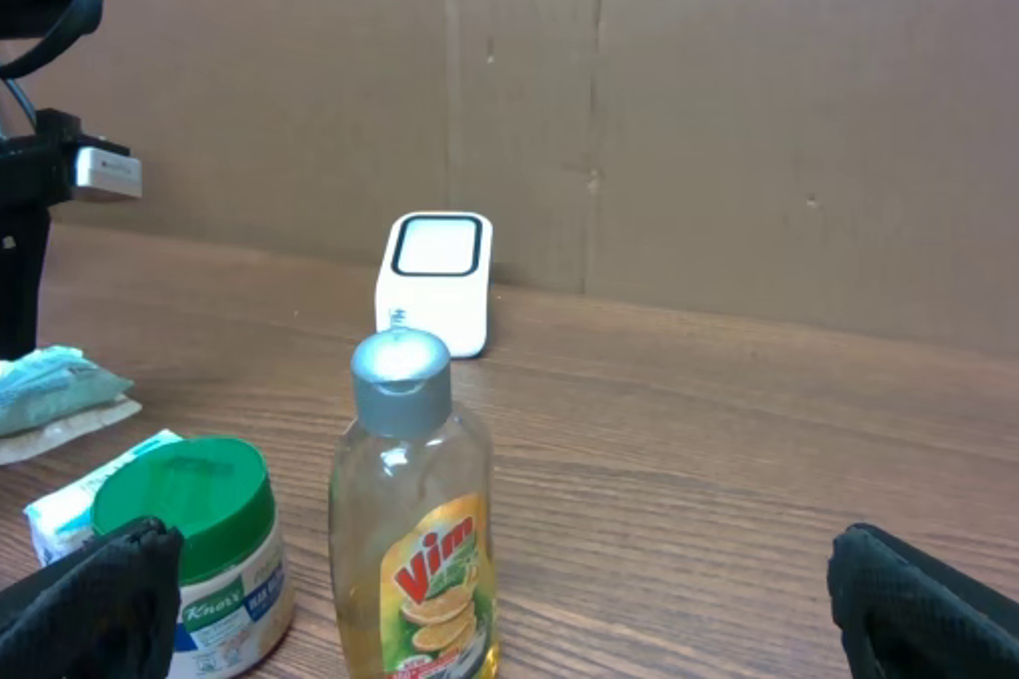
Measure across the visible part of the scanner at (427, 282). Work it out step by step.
True size: about 9.0 cm
Opposite edges: (377, 281), (489, 285)
Size in the image = sqrt((489 - 377)^2 + (285 - 281)^2) = 112 px
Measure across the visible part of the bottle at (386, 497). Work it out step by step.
True size: about 5.5 cm
Opposite edges: (329, 500), (491, 494)
Size in the image = sqrt((491 - 329)^2 + (500 - 494)^2) = 162 px
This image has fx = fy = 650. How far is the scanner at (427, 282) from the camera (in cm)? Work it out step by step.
Distance = focal length * true size / size in the image = 650 * 9.0 / 112 = 52.2 cm
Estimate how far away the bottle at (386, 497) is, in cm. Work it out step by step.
Distance = focal length * true size / size in the image = 650 * 5.5 / 162 = 22.1 cm
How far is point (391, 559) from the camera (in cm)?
21.1
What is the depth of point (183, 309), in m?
0.62
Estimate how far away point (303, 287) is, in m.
0.67
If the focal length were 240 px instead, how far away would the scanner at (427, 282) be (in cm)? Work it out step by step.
Distance = focal length * true size / size in the image = 240 * 9.0 / 112 = 19.3 cm
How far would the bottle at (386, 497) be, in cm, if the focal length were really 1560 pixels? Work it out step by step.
Distance = focal length * true size / size in the image = 1560 * 5.5 / 162 = 53.0 cm
